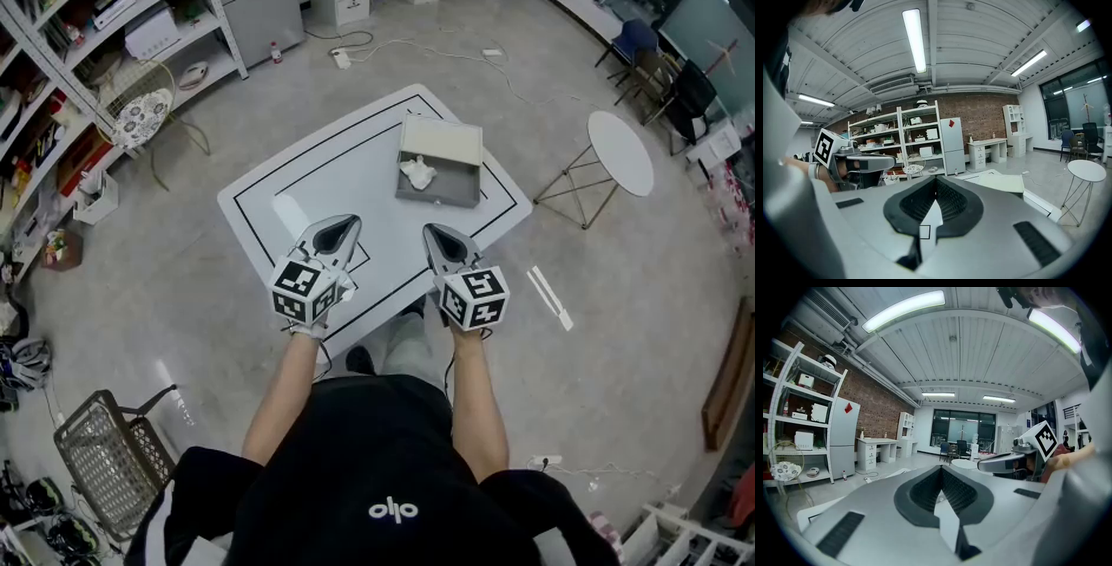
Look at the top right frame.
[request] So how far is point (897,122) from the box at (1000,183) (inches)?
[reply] ~110.0 inches
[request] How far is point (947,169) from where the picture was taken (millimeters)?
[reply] ~2088 millimeters
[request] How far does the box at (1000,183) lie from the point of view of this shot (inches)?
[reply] ~13.1 inches
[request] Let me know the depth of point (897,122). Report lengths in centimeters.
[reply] ~249.2 centimeters
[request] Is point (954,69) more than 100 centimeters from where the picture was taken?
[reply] Yes
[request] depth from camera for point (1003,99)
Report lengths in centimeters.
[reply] ~274.6 centimeters
